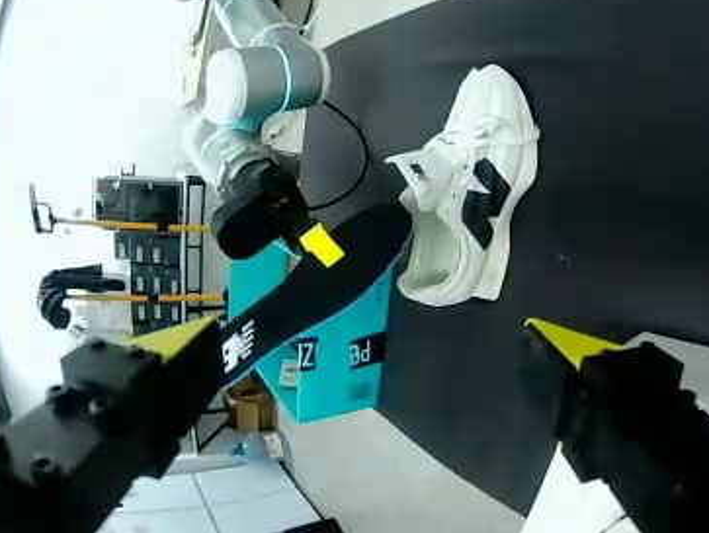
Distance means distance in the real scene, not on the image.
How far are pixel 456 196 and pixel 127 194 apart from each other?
2763 mm

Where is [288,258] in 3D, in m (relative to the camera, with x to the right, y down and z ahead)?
(-0.162, -0.017, 1.004)

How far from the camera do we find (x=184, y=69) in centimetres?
278.7

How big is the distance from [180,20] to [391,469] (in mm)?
3483

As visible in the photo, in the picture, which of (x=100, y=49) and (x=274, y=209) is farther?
(x=100, y=49)

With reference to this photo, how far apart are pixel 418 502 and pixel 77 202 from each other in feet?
10.205

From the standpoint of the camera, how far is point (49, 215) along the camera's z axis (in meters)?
2.004

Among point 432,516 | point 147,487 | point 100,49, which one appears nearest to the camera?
point 432,516

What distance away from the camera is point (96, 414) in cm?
6.3

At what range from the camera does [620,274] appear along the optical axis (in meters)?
0.353

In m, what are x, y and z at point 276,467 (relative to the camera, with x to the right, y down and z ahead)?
(-0.668, 1.776, 3.234)

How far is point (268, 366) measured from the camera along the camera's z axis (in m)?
0.820

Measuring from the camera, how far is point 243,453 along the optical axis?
3026mm

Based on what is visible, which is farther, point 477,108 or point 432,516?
point 432,516

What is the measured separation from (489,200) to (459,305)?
17.7 cm

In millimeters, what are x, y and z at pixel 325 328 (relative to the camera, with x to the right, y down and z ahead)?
(-44, 96, 623)

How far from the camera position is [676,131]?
11.05 inches

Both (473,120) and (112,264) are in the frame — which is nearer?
(473,120)

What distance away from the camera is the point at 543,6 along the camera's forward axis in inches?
14.90

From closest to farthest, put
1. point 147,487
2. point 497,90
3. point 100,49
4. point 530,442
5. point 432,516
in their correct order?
point 497,90
point 530,442
point 432,516
point 100,49
point 147,487

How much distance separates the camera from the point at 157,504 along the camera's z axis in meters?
2.498

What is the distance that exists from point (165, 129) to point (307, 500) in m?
3.150

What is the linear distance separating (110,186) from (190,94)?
2.945ft
